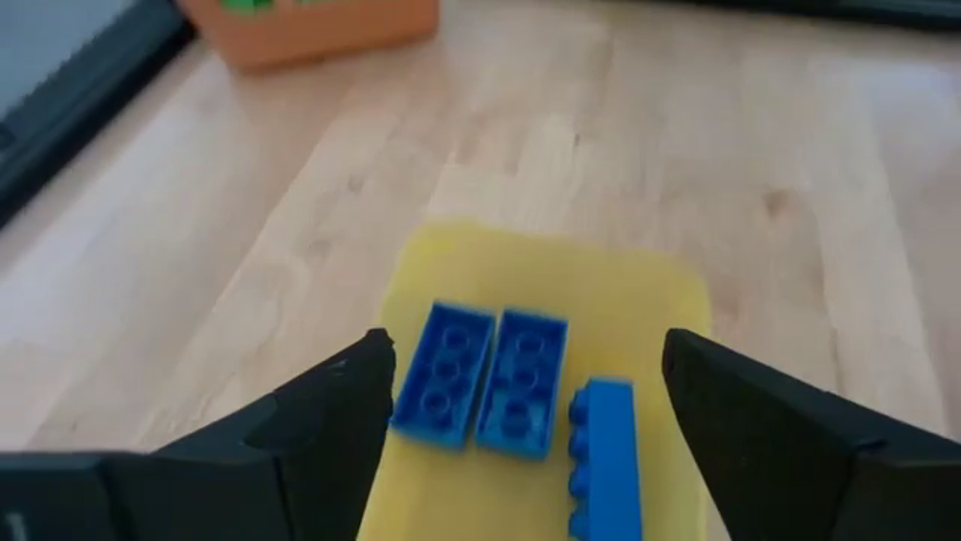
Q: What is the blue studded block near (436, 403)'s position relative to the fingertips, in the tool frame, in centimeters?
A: 3.2 cm left / 7.1 cm down / 8.5 cm forward
